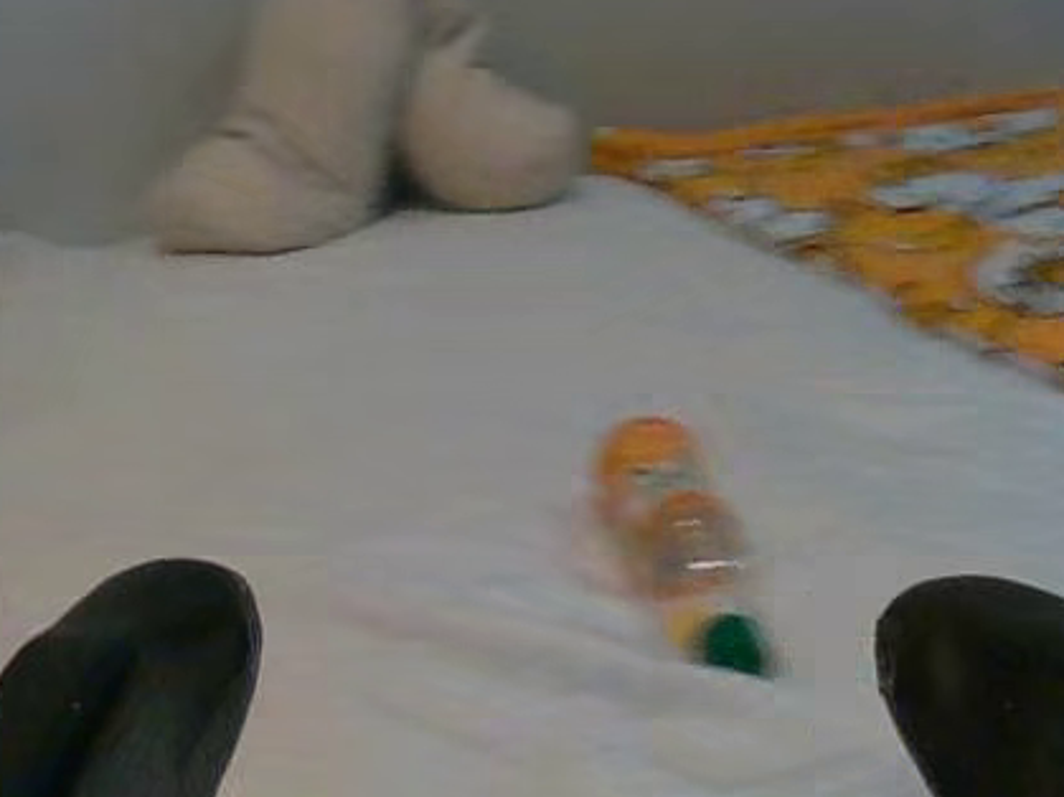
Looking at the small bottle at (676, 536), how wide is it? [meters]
0.063 m
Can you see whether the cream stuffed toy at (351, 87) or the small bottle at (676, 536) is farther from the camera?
the cream stuffed toy
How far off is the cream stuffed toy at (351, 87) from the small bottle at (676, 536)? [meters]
0.787 m
